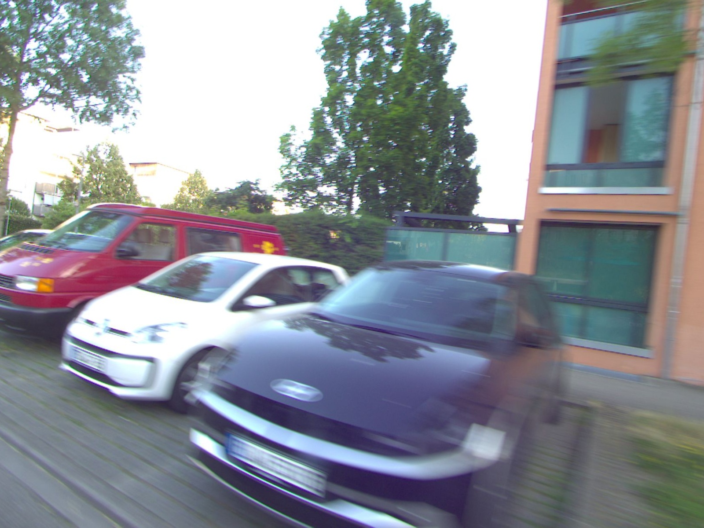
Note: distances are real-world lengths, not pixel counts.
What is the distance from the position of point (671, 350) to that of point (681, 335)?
300 mm

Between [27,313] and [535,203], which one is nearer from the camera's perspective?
[27,313]

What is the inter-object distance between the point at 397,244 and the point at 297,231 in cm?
288

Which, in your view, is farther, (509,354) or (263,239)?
(263,239)

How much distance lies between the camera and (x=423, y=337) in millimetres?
2812

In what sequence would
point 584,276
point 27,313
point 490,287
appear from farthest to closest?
point 584,276 → point 27,313 → point 490,287

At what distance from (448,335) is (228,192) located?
2126cm

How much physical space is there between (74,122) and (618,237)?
13084 mm

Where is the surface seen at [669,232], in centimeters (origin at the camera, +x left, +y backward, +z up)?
(-562, -773, 52)

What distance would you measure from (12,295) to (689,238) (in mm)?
10120

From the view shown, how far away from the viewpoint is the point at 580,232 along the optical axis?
877 centimetres

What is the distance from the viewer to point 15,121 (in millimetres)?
9318

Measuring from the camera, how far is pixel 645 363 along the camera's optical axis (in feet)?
25.5

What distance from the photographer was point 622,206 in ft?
26.7

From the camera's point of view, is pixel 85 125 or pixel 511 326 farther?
pixel 85 125

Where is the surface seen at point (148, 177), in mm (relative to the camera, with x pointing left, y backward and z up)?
(33600, -71600, 13709)

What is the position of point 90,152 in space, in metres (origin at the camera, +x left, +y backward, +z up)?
(25.78, -42.95, 10.52)

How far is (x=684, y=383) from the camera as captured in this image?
7.45m

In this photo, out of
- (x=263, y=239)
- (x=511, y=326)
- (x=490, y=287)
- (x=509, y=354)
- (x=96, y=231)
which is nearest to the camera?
(x=509, y=354)

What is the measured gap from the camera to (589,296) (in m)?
8.52

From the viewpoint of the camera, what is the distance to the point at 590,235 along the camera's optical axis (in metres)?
8.65

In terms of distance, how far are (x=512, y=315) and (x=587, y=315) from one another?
21.7ft

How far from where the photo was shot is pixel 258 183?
71.3ft
